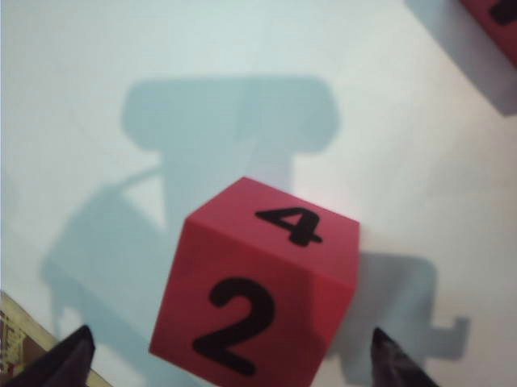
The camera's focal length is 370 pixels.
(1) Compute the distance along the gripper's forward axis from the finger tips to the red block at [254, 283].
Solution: 1.2 centimetres in the pointing direction.
